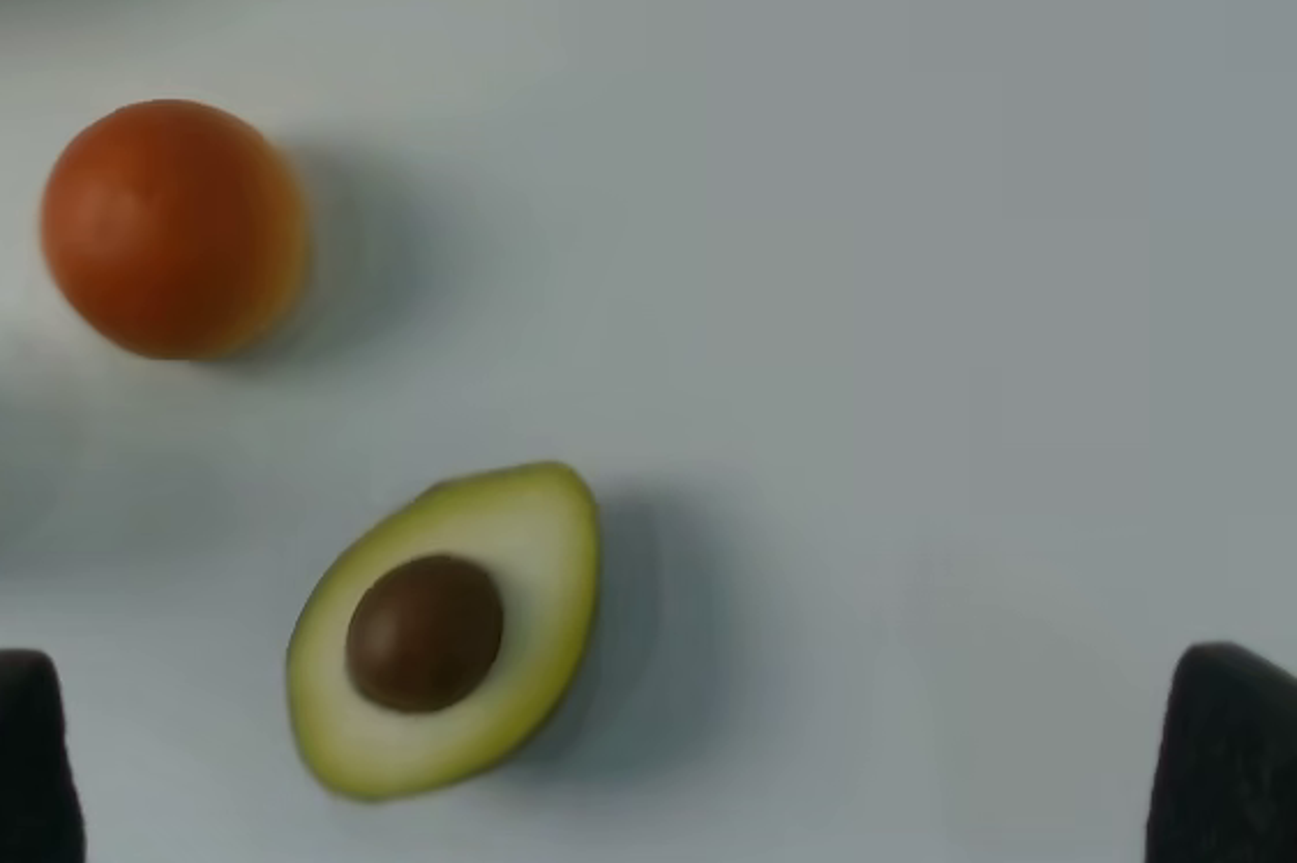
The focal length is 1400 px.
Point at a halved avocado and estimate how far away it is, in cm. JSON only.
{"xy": [441, 631], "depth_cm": 31.9}
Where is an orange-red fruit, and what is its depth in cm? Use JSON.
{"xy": [171, 227], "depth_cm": 33.4}
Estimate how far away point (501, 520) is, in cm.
34.4
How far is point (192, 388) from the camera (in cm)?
38.3
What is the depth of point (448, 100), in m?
0.400
